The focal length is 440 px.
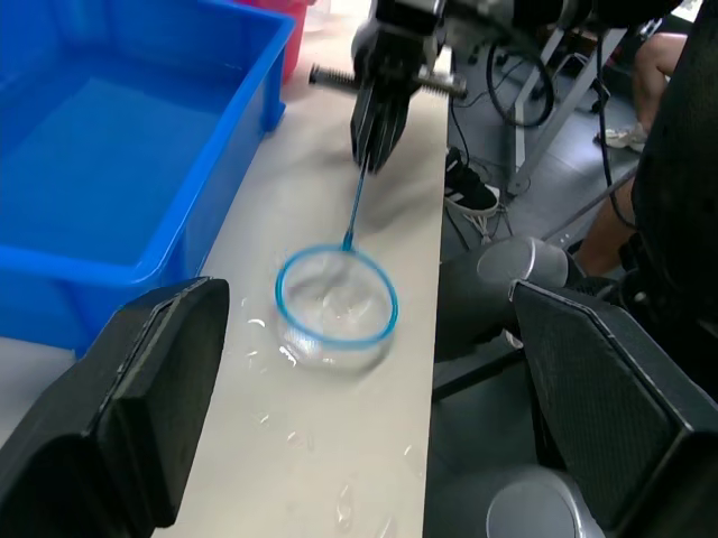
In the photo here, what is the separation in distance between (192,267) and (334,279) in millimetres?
89

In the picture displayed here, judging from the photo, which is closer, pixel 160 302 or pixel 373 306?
pixel 160 302

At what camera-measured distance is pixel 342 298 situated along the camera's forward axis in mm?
277

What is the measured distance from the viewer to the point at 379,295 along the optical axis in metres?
0.282

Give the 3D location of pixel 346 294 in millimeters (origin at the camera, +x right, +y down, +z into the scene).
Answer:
(-6, 16, 278)

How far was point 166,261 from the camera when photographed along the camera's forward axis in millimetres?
173

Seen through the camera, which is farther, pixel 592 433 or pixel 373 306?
pixel 373 306

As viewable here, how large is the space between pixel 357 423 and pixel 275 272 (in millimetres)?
105

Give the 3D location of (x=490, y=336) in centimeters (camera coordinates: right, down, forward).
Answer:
(14.3, 7.1, 46.2)

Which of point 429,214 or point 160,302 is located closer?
point 160,302

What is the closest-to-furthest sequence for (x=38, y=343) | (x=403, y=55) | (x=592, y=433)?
(x=592, y=433), (x=38, y=343), (x=403, y=55)

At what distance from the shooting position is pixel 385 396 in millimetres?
246

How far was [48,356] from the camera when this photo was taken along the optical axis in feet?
0.686

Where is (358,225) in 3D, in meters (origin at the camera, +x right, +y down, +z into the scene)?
(0.002, -0.031, 0.320)

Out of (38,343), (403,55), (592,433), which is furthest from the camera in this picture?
(403,55)

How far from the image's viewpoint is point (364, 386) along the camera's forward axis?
24.7 centimetres

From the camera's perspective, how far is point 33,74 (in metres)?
0.315

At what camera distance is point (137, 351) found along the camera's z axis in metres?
0.062

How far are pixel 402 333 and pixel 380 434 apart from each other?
0.211 ft

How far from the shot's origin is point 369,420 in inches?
9.26

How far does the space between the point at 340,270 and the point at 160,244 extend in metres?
0.132

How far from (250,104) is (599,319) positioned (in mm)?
248
